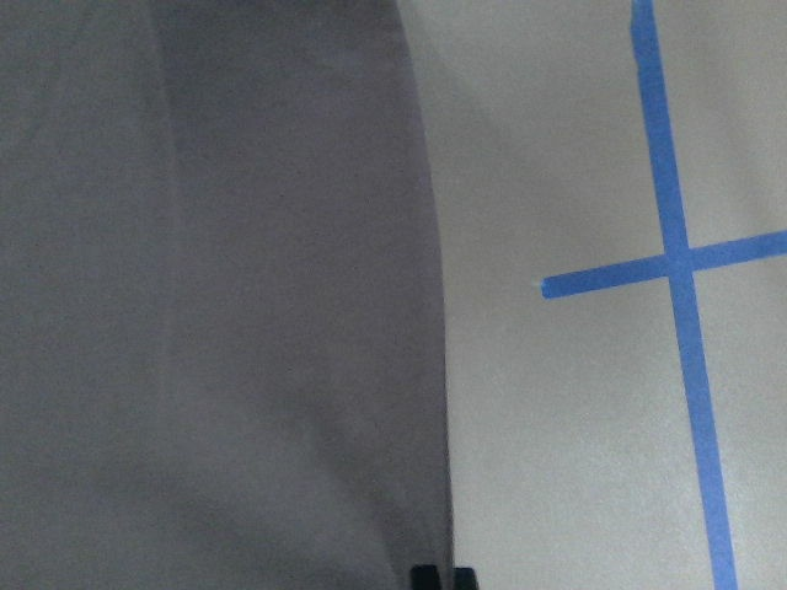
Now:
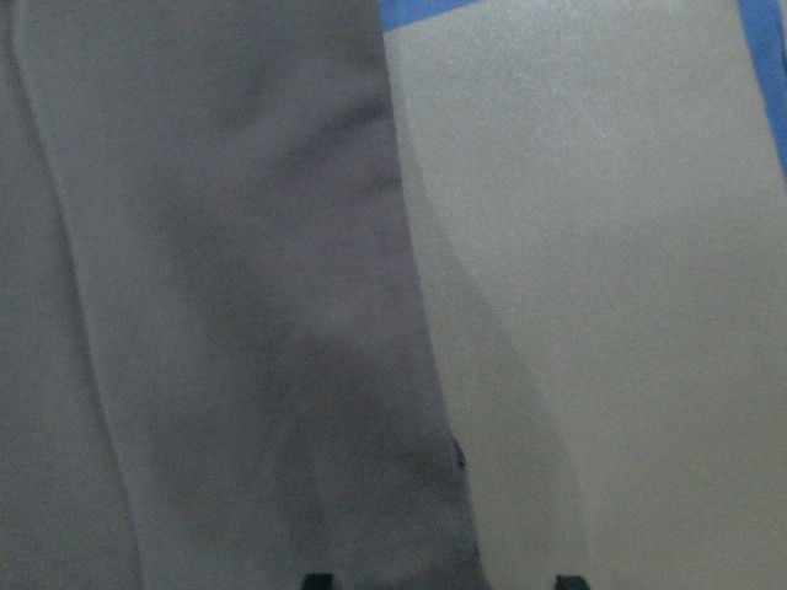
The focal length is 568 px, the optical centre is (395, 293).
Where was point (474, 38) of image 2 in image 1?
out of view
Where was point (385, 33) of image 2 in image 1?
out of view
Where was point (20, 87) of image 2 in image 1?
out of view
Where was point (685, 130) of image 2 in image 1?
out of view
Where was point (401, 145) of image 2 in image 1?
out of view
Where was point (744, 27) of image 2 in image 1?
out of view
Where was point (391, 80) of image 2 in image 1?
out of view
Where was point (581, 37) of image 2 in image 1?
out of view
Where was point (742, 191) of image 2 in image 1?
out of view
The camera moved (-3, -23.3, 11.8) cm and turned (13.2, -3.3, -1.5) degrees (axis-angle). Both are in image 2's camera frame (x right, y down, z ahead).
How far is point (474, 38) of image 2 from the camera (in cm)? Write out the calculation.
In image 1: out of view, so can't triangulate
Depth by eye ≈ 17.0 cm
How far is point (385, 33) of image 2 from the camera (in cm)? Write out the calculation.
In image 1: out of view, so can't triangulate
Depth by eye ≈ 17.6 cm
